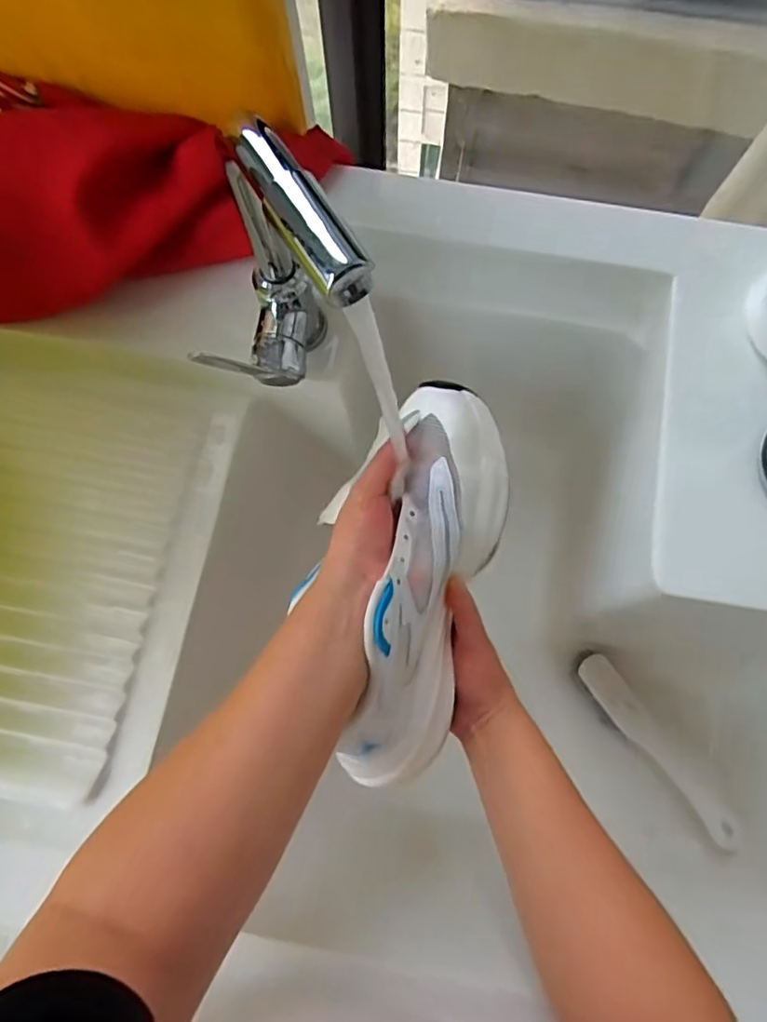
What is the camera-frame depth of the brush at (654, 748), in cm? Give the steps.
Edges: (582, 657), (739, 841)
Physical span across the line of sight ≈ 23.9 cm
Span in pixels = √((739 - 582)² + (841 - 657)²) = 242 px
Focal length ≈ 610 px
Distance = focal length · physical span / span in pixels = 610 · 23.9 / 242 = 60.2 cm
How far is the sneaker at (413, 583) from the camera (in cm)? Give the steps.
Edges: (466, 389), (392, 783)
Physical span across the line of sight ≈ 27.0 cm
Span in pixels = √((466 - 392)² + (783 - 389)²) = 401 px
Distance = focal length · physical span / span in pixels = 610 · 27.0 / 401 = 41.1 cm
